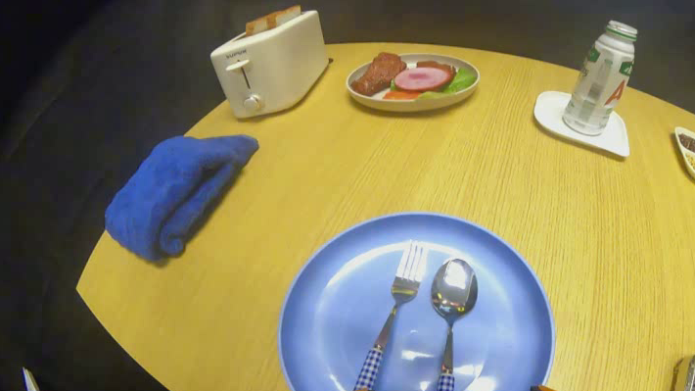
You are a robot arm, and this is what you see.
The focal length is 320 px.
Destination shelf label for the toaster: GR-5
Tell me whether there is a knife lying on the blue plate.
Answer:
No, there is no knife on the blue plate.
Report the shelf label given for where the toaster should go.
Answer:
The toaster should go to the shelf labelled GR-5.
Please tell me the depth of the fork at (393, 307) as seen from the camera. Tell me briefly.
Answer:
From where the picture was taken, the fork at (393, 307) is about 23.4 centimeters away.
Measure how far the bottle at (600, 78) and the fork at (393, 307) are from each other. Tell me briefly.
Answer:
From the bottle at (600, 78) to the fork at (393, 307) it is 37.7 centimeters.
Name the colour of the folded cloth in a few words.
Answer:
Deep blue.
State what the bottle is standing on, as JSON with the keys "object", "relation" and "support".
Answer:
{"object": "bottle", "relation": "on", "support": "small white plate"}
